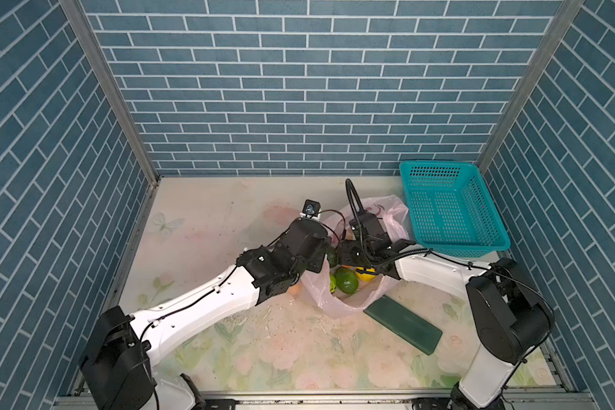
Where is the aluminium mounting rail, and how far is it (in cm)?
(402, 407), 78.5 cm
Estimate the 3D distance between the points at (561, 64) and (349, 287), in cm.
80.3
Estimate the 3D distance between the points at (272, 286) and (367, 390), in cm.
45.5
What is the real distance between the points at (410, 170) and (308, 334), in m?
0.646
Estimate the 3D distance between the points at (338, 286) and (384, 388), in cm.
26.6
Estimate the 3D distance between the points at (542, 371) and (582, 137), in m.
0.572
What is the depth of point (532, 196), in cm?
98.1
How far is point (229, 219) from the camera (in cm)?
112.1
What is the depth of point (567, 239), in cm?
85.1
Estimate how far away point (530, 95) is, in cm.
99.5
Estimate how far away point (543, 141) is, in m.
0.935
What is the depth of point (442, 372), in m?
0.820
